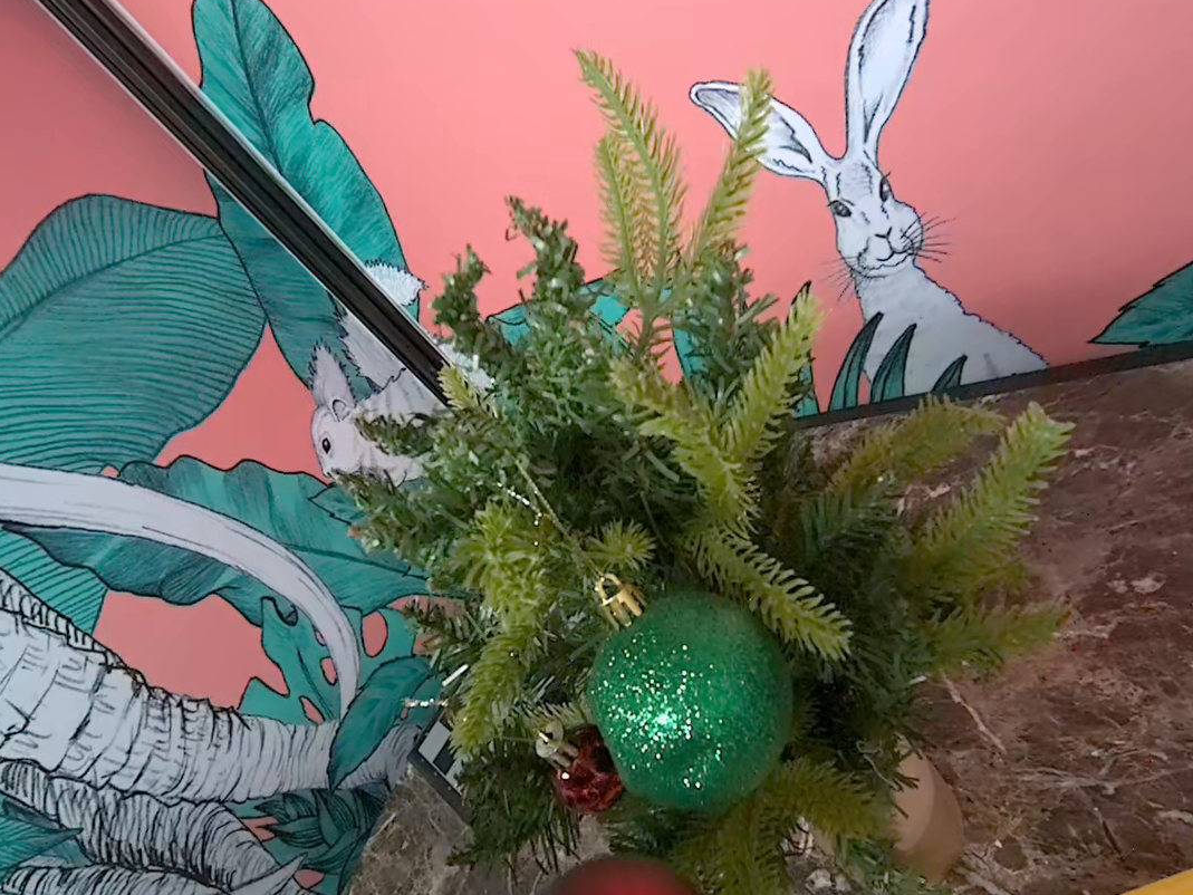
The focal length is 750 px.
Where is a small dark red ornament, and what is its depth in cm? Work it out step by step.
Location: (588, 783)
Endpoints: (566, 735), (599, 812)
Apparent span = sqrt((599 - 566)**2 + (812 - 735)**2) = 84 px
True span ~ 2.7 cm
Distance = focal length * true span / apparent span = 750 * 2.7 / 84 = 24.1 cm
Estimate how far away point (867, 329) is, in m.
0.618
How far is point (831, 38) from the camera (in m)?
0.468
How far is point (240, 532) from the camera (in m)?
0.741
